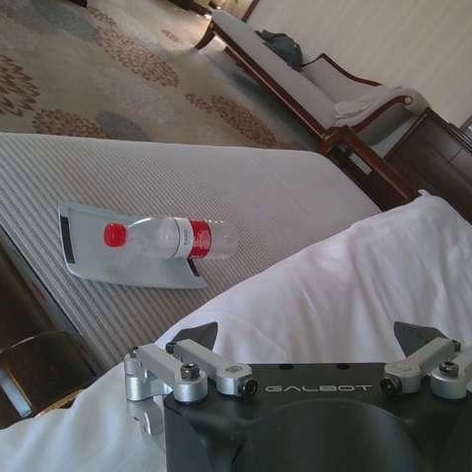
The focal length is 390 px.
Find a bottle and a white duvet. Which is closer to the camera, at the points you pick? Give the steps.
Bottle: pixel (162, 238), depth ≈ 55.2 cm
White duvet: pixel (412, 265), depth ≈ 75.1 cm
Comparison: 55.2 < 75.1
Closer: bottle
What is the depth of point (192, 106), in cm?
238.3
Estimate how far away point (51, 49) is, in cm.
181.7
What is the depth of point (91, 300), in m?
0.461
